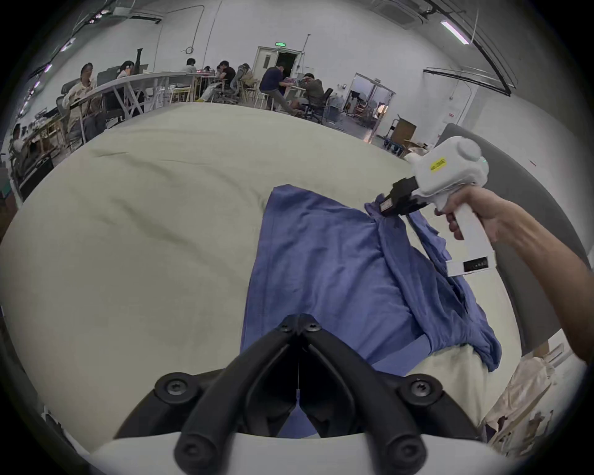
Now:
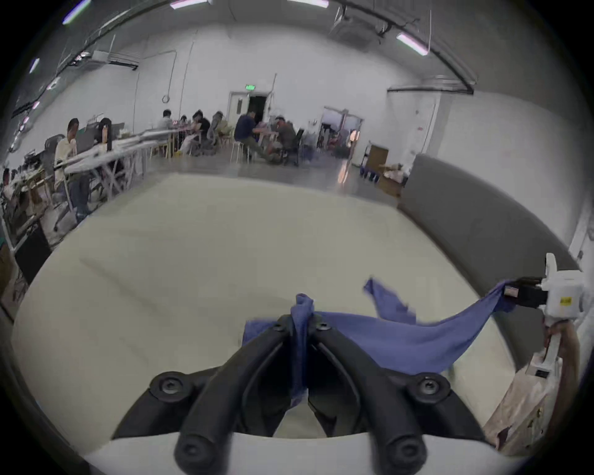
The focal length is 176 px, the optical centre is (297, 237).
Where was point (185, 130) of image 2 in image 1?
[208, 77]
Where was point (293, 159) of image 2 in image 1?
[317, 117]
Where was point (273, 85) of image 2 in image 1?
[305, 45]
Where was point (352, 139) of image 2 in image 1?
[379, 111]
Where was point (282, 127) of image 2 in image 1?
[310, 84]
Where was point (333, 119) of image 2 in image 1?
[363, 88]
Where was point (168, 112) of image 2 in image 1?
[192, 61]
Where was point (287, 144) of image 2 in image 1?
[313, 101]
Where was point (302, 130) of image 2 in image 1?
[330, 89]
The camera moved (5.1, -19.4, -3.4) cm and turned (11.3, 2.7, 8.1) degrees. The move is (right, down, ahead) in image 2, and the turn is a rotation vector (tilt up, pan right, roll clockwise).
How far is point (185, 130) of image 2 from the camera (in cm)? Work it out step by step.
Match in image 1: (208, 77)
Lens distortion: too large to triangulate
Depth ≈ 321.6 cm
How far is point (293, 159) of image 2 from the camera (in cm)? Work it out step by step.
Match in image 1: (317, 117)
Lens distortion: too large to triangulate
Depth ≈ 423.5 cm
